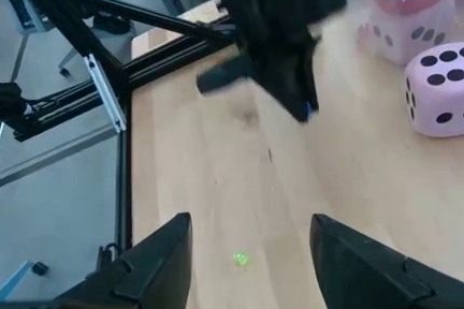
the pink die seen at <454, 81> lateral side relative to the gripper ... right
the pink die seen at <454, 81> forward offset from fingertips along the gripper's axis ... 27.6 cm
